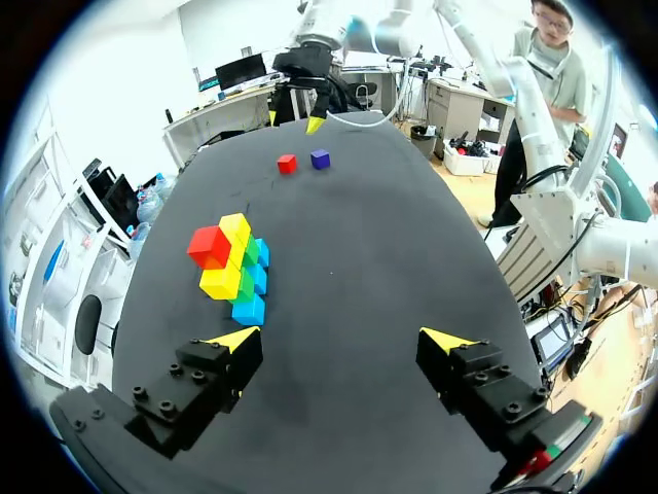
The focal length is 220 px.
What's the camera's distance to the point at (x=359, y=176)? 405 millimetres
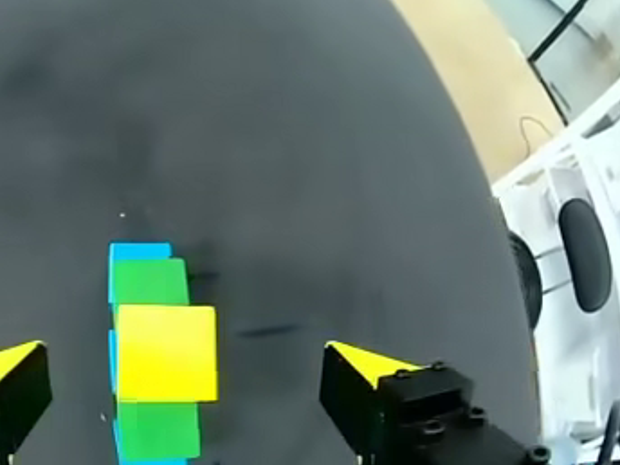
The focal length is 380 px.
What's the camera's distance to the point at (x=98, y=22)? 238 millimetres
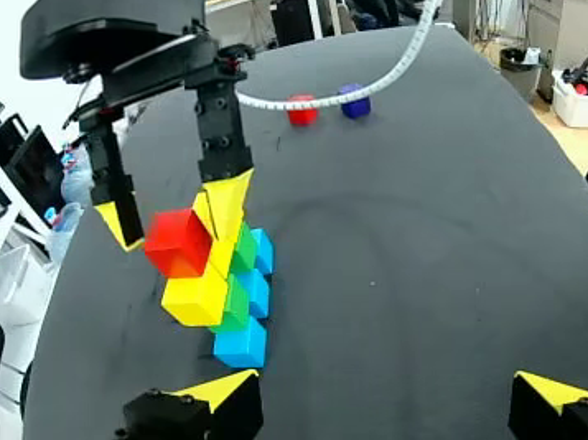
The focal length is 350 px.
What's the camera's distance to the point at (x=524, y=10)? 1461 millimetres
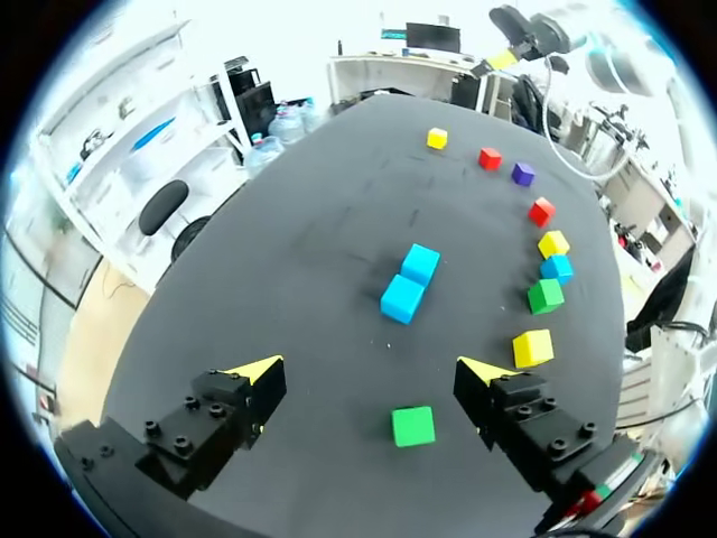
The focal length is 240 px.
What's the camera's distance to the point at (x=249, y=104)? 1149 millimetres
